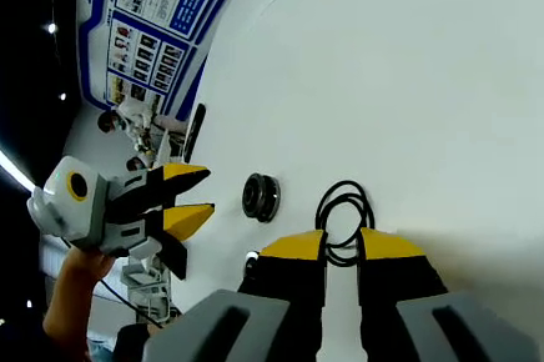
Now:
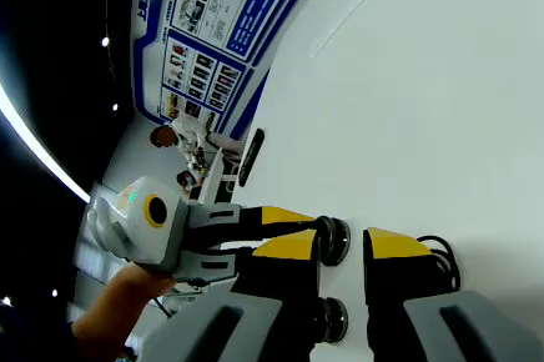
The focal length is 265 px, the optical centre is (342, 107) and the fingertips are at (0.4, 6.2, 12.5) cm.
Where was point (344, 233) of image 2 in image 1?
[274, 189]
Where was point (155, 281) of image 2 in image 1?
[91, 260]
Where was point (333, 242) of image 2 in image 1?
[264, 198]
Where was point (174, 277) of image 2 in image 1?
[102, 251]
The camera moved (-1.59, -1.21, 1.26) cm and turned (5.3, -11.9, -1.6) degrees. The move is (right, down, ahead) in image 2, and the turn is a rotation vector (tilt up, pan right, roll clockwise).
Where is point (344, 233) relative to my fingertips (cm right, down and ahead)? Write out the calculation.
Same point in image 1: (274, 189)
Lens distortion: too large to triangulate
Depth by eye: about 20.0 cm
Right of the camera: about 0.2 cm
Down from the camera: about 10.4 cm
Offset = (right, down, depth) - fingertips = (0.2, 10.4, 20.0) - (0.4, 6.2, 12.5) = (-0.2, 4.2, 7.5) cm
Between the fingers? no
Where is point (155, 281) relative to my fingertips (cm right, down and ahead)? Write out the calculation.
Same point in image 1: (91, 260)
Lens distortion: too large to triangulate
Depth by eye: about 15.8 cm
Right of the camera: about -17.3 cm
Down from the camera: about 16.2 cm
Offset = (right, down, depth) - fingertips = (-17.3, 16.2, 15.8) - (0.4, 6.2, 12.5) = (-17.7, 10.0, 3.3) cm
Between the fingers? no
